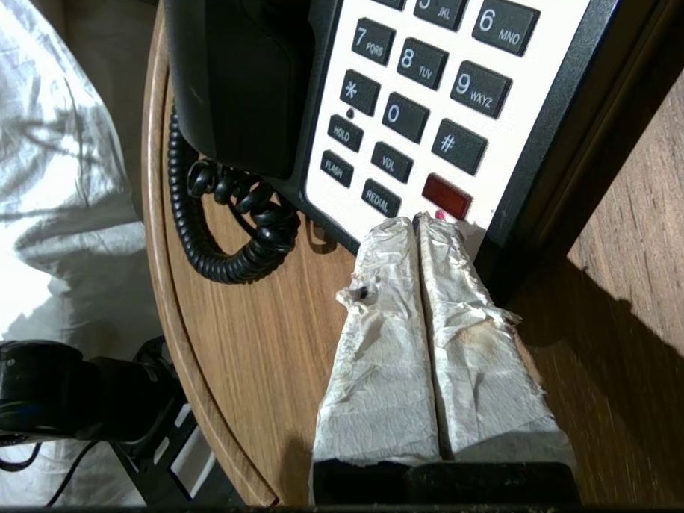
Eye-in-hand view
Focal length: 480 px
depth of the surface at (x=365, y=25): 142 millimeters
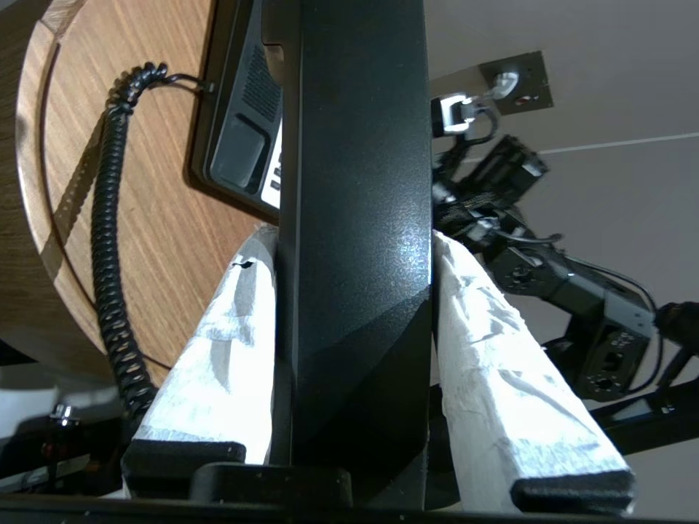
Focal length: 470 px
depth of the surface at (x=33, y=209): 274 millimeters
